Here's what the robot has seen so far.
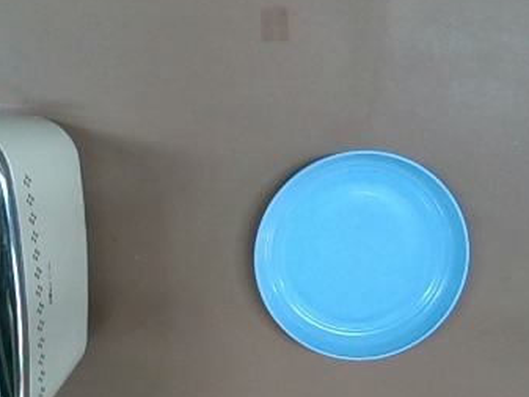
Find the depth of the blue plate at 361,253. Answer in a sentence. It's roughly 57.6 cm from the lens.
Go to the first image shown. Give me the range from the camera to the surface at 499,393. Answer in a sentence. I'd estimate 60.5 cm.
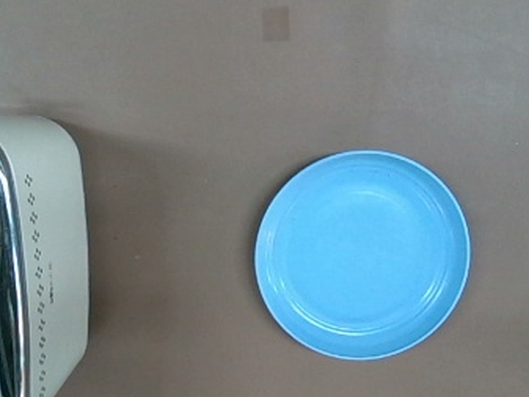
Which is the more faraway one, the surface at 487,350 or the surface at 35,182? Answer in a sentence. The surface at 487,350 is further.
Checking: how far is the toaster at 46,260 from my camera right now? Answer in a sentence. I'd say 44.5 cm.
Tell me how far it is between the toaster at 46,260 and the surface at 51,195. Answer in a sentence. I get 5.3 cm.
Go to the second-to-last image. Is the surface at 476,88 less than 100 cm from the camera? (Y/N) Y
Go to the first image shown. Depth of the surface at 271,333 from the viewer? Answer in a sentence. That's 59.1 cm.
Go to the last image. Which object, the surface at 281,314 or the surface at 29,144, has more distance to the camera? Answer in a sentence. The surface at 281,314 lies farther out.
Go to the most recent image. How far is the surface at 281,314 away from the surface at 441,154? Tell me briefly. Straight line: 21.2 cm.
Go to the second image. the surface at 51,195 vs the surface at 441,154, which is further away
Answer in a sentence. The more distant is the surface at 441,154.
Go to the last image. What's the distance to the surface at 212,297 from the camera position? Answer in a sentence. I'd say 58.5 cm.
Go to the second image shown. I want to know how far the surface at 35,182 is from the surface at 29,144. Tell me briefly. About 2.9 cm.
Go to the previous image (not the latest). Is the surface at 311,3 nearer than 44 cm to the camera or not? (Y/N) N
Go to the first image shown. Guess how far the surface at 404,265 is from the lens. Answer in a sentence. The camera is 57.8 cm from the surface at 404,265.
